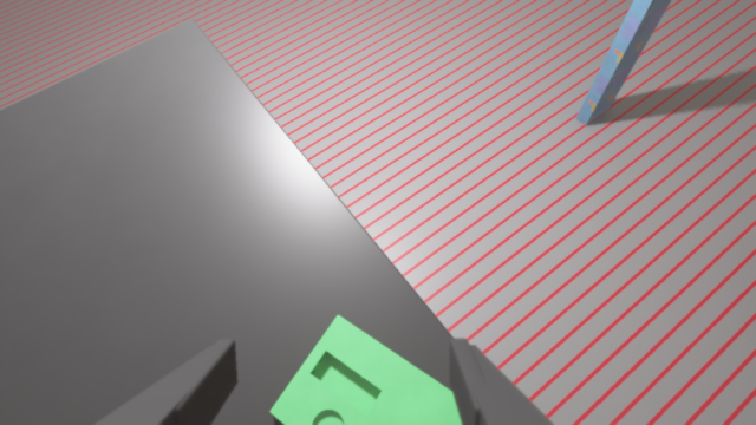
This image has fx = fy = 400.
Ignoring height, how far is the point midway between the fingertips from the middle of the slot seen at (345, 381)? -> 5.2 cm
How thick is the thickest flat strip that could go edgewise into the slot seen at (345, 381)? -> 2.6 cm
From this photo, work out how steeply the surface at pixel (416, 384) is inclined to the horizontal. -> 0°
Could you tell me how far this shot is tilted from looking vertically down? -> 30°
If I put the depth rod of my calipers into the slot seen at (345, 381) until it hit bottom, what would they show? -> 1.1 cm
